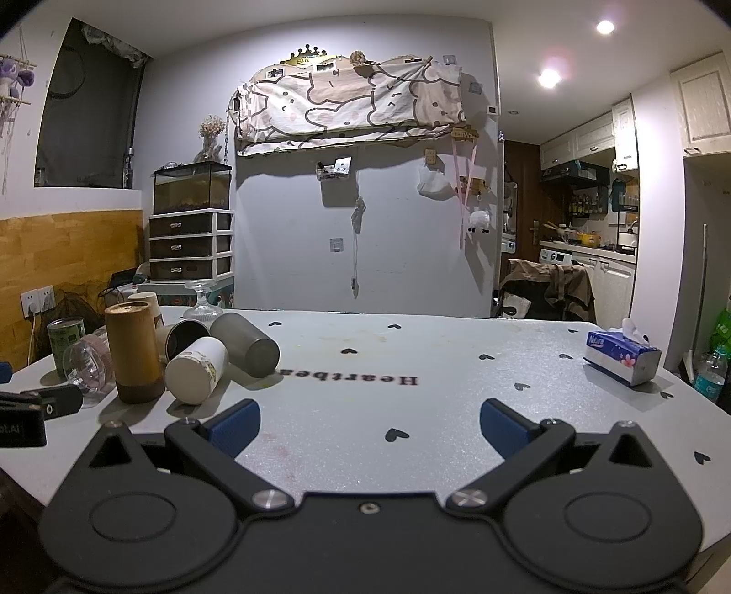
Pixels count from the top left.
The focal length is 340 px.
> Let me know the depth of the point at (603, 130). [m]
1.83
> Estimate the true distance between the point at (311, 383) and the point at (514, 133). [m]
3.37
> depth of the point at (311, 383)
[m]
0.46
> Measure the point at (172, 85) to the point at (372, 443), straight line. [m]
1.90
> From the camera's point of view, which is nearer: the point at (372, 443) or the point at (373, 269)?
point at (372, 443)
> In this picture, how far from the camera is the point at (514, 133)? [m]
2.80
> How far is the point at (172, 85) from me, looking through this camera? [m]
1.22
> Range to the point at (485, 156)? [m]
1.23
